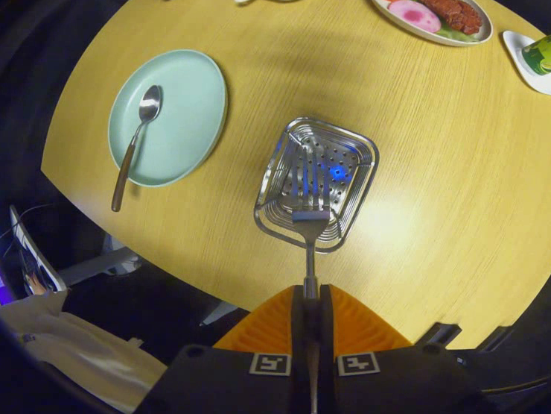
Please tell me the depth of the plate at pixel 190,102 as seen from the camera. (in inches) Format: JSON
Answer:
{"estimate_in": 11.1}
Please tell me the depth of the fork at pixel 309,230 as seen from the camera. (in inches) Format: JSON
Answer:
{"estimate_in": 5.9}
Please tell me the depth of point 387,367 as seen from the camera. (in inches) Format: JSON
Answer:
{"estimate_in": 2.1}
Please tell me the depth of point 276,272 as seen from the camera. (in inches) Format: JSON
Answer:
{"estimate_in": 11.9}
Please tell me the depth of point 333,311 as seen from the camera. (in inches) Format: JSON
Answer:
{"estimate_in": 4.2}
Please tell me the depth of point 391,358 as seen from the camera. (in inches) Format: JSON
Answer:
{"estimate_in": 2.3}
